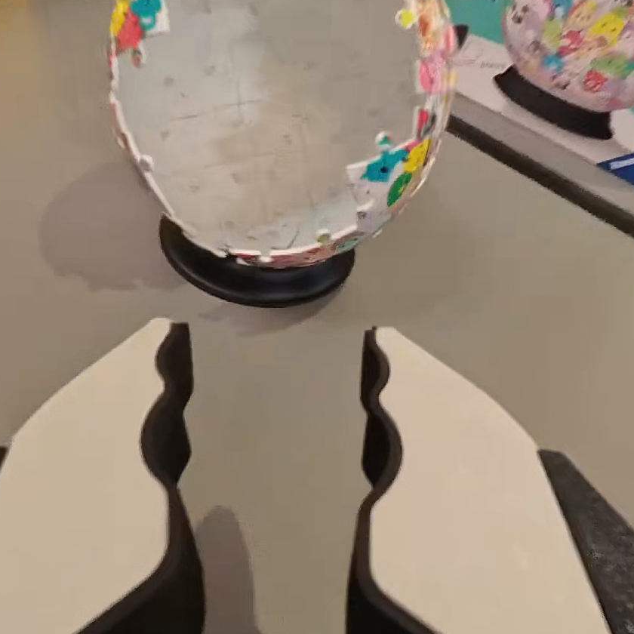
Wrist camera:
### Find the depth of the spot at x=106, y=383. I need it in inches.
4.0in

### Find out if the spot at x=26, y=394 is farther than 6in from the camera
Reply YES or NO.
YES

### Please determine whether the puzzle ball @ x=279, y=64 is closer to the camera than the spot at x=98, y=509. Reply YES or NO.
NO

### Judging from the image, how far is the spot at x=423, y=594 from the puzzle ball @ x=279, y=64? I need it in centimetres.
16.8cm

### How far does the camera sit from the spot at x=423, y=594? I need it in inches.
2.7in

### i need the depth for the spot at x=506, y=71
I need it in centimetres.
41.3cm

